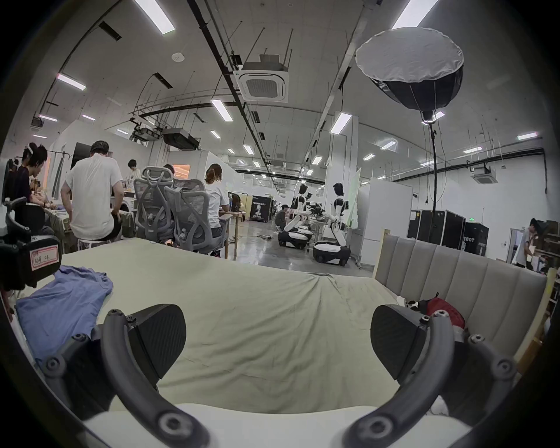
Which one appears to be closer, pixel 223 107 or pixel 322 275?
pixel 322 275

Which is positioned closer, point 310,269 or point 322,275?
point 322,275

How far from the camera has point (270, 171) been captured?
7970mm

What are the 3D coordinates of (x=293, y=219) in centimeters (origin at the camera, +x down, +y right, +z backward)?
(-12.3, 32.9, -402.1)

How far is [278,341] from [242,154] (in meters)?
8.606

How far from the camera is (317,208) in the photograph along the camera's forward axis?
2955mm

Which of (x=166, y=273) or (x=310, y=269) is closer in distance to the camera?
(x=166, y=273)

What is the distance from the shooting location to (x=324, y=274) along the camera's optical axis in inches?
42.83

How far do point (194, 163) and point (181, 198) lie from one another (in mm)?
6348

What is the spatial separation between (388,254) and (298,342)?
883 millimetres

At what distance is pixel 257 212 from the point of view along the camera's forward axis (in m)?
7.719

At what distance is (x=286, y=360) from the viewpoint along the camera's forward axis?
357 millimetres

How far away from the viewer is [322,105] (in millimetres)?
4938

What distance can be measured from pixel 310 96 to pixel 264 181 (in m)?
4.459

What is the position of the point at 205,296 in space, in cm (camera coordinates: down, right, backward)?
(30.1, -31.1, -60.5)

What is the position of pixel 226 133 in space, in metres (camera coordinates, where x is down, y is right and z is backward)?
(-4.328, -2.560, -6.932)

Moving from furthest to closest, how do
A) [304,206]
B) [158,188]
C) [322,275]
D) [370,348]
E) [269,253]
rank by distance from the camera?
[304,206], [269,253], [158,188], [322,275], [370,348]

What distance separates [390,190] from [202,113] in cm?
761.7

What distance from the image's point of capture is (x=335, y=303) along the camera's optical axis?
703mm

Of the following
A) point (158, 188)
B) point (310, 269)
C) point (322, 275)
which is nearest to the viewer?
point (322, 275)

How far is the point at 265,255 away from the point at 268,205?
4751mm

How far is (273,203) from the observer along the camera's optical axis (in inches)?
305.18

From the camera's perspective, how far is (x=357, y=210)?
144.70 inches
